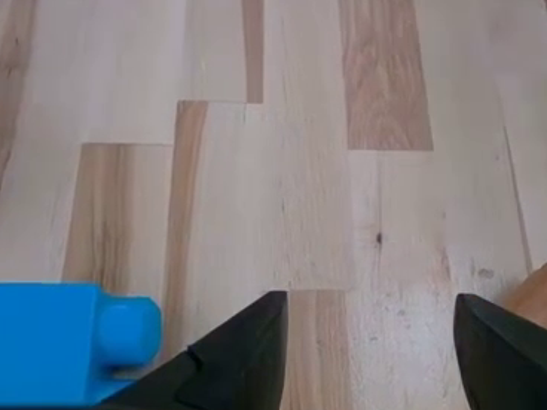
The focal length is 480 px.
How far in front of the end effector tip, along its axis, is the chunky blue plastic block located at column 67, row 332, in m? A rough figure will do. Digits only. 0.05
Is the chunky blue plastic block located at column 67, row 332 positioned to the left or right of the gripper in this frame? left
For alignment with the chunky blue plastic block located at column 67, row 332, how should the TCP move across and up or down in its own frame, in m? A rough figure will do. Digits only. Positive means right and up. [-0.11, -0.04]
